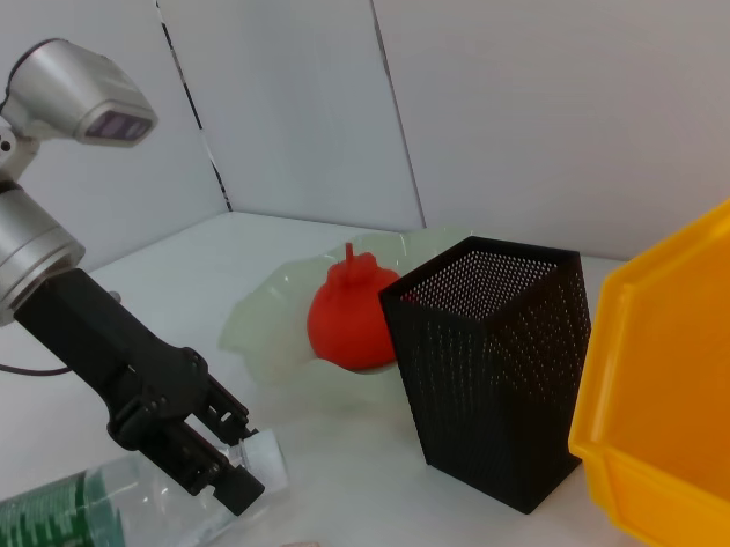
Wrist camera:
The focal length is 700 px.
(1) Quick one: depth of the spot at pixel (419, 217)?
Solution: 719 mm
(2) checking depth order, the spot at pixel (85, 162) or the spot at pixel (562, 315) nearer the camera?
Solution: the spot at pixel (562, 315)
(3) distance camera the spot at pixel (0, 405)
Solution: 602 mm
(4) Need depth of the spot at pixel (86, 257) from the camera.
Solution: 909 mm
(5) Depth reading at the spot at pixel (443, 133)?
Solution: 640 mm
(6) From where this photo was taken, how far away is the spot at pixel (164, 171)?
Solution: 953 mm
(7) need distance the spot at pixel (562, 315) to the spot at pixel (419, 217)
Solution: 401 mm
